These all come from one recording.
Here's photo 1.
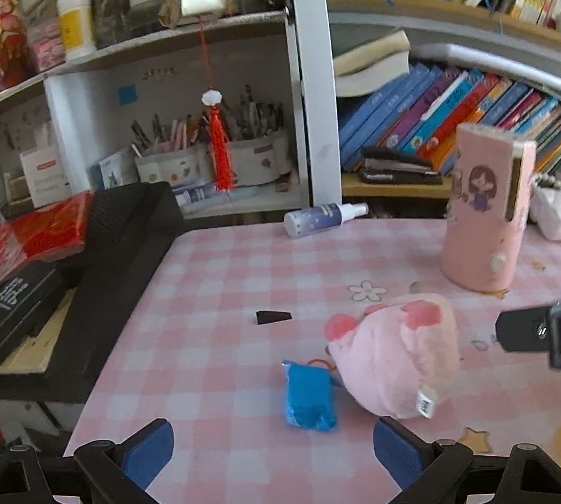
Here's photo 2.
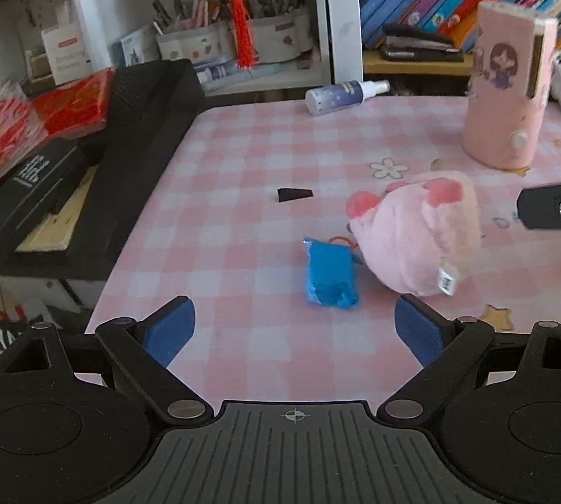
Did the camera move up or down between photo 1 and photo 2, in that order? down
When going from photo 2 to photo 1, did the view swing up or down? up
